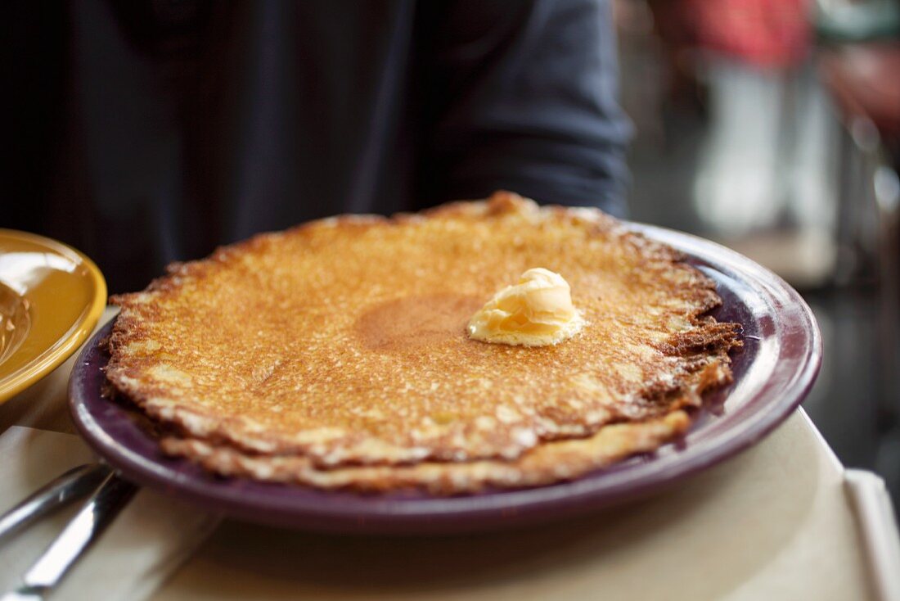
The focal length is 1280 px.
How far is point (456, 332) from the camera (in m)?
0.523
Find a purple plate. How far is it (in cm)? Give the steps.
Location: (344, 512)
Edges: (123, 474), (815, 371)
Span in pixels = sqrt((815 - 123)^2 + (474 - 371)^2) = 700 px
Real span ≈ 23.4 cm
Depth = focal length * real span / span in pixels = 1280 * 23.4 / 700 = 42.8 cm
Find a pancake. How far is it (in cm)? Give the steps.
Location: (408, 346)
Edges: (111, 355), (732, 323)
Span in pixels = sqrt((732 - 111)^2 + (355 - 323)^2) = 622 px
Real span ≈ 25.0 cm
Depth = focal length * real span / span in pixels = 1280 * 25.0 / 622 = 51.4 cm
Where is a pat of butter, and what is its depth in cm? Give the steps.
Location: (528, 312)
Edges: (469, 327), (570, 302)
Span in pixels = sqrt((570 - 469)^2 + (327 - 302)^2) = 104 px
Real span ≈ 4.2 cm
Depth = focal length * real span / span in pixels = 1280 * 4.2 / 104 = 51.7 cm
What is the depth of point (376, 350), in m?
0.514
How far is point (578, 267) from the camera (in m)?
0.579
